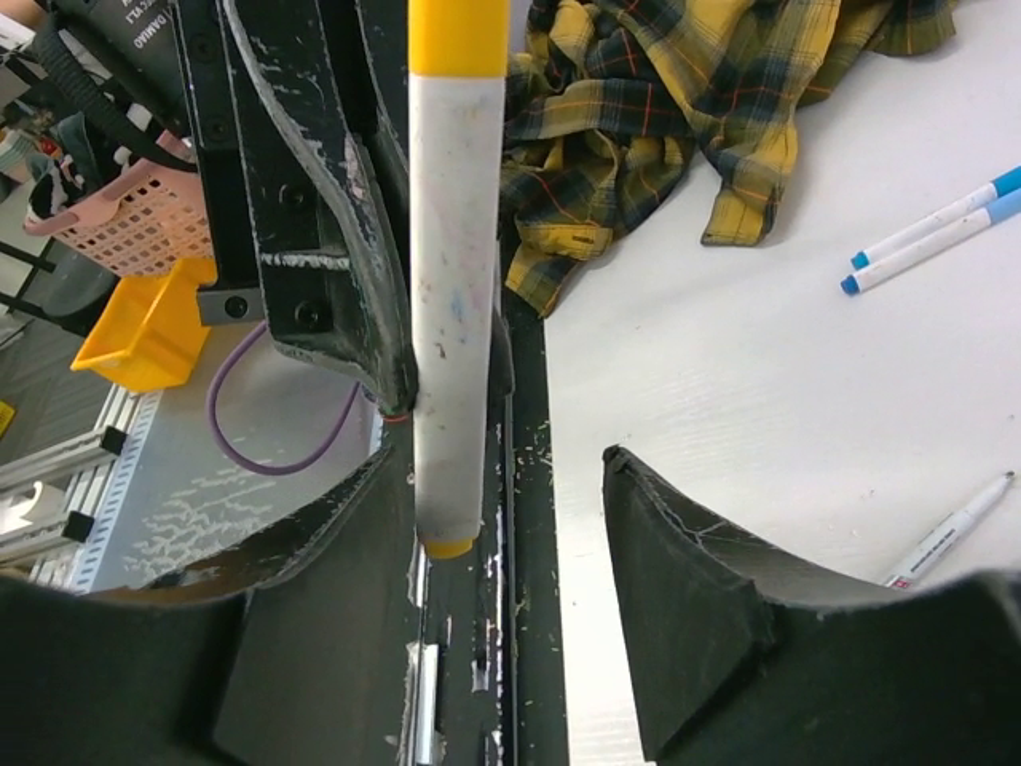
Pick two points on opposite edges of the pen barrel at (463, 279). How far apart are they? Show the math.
Actual size ≈ 1.3 cm
Opposite edges: (410, 279), (495, 279)
Apparent size = 495 - 410 = 85 px
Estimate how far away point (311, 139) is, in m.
0.123
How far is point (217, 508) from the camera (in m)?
0.589
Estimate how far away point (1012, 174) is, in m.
0.389
